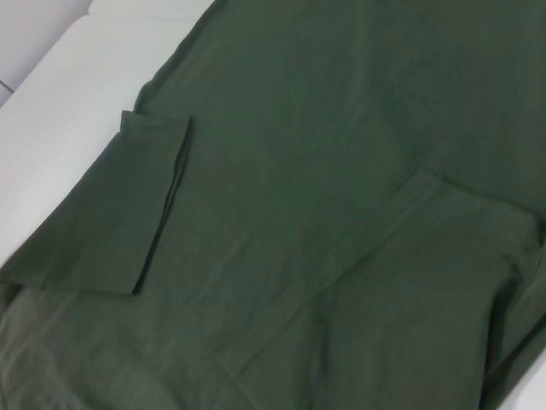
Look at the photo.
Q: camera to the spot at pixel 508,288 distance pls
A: 27.4 cm.
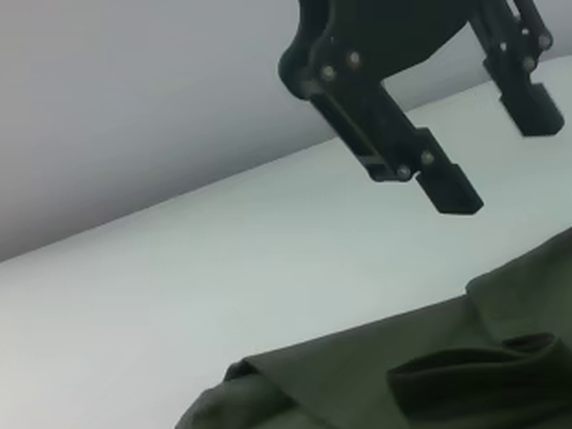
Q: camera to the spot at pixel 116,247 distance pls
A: 76.3 cm.
